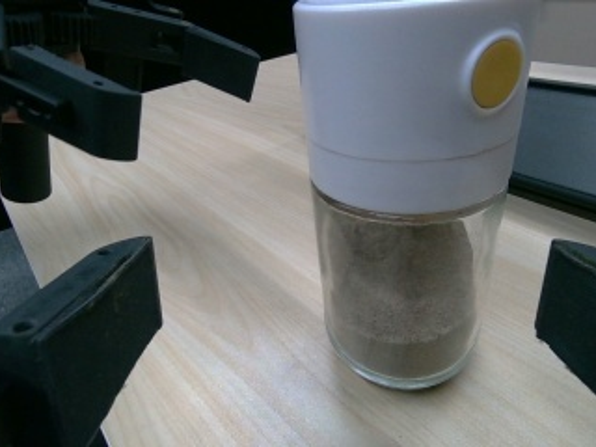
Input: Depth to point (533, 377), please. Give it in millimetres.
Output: 146 mm.
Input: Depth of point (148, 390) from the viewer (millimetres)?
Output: 158 mm.
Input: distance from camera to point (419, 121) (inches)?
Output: 3.6 in.
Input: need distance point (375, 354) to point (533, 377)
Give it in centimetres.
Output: 6.3 cm.
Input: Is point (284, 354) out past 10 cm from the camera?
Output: Yes.
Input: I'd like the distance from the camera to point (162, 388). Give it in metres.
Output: 0.158 m.
